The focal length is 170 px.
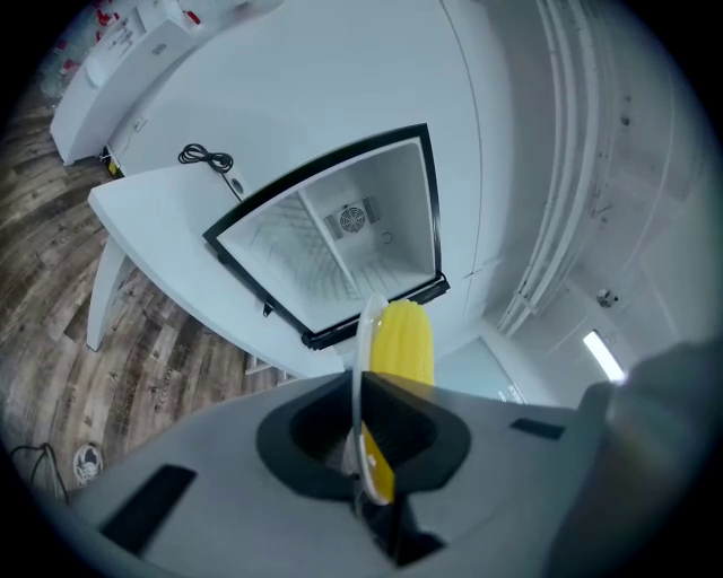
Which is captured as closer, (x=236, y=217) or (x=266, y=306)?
(x=236, y=217)

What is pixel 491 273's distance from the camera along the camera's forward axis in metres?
1.800

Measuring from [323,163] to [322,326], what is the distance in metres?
0.419

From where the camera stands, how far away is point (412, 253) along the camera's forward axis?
54.0 cm

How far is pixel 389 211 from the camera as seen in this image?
0.525 m

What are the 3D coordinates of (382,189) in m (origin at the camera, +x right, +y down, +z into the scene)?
(0.064, -0.302, 0.471)

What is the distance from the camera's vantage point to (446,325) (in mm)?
2331

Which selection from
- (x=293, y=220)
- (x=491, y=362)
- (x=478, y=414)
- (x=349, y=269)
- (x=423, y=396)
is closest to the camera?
(x=478, y=414)

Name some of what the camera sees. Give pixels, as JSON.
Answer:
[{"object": "fridge", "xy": [338, 244]}]

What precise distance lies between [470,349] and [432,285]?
2605 millimetres

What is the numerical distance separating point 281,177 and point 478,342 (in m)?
3.113

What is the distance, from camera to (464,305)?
6.893 feet

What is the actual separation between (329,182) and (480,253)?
1.705 metres

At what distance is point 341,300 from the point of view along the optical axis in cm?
54.1

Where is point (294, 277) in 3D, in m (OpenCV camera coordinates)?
(-0.210, -0.036, 0.513)

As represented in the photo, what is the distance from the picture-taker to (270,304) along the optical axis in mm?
385

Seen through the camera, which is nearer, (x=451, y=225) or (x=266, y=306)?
(x=266, y=306)

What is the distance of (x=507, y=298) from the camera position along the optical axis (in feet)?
8.006
